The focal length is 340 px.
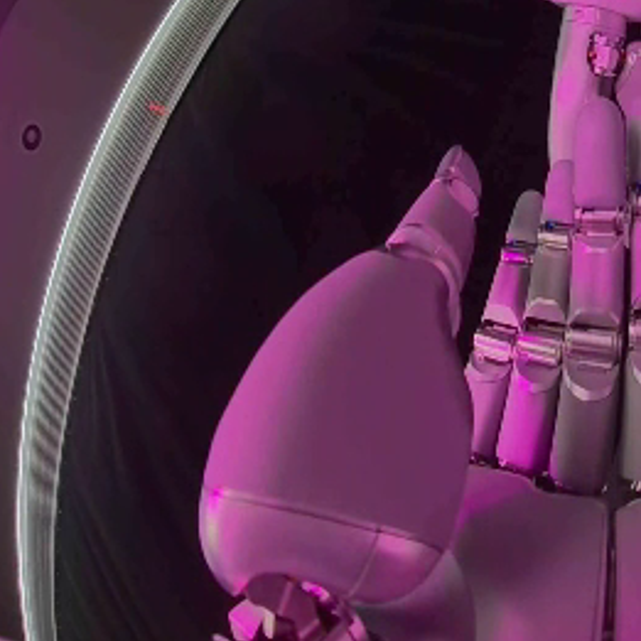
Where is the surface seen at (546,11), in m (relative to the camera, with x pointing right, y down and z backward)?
(0.517, -0.624, -0.538)

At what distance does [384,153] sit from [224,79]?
29.07 inches

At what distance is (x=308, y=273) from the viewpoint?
2.548ft

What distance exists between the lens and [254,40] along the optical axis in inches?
41.38

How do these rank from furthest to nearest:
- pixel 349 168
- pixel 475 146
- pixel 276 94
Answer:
pixel 276 94 → pixel 349 168 → pixel 475 146

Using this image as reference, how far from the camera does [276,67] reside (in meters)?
0.958

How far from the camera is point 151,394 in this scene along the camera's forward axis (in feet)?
3.376

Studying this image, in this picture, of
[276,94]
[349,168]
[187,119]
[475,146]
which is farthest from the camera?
[187,119]

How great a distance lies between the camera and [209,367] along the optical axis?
2.957 feet

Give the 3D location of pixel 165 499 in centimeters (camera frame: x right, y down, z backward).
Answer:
(-48.6, 42.6, -94.6)

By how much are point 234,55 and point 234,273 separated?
0.703 metres

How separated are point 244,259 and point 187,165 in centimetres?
44.6

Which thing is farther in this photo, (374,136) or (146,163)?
(146,163)

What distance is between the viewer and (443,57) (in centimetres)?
66.7

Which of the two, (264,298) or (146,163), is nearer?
(264,298)

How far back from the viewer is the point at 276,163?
87.8 centimetres

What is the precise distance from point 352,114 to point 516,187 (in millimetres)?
436

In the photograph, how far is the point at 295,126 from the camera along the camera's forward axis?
86.5 centimetres

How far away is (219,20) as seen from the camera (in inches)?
46.72

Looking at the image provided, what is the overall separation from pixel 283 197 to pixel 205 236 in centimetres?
29.1

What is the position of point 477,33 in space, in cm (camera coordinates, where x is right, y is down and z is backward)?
(35.2, -57.3, -62.8)

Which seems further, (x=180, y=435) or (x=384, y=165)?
(x=180, y=435)

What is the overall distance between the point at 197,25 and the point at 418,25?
952 mm
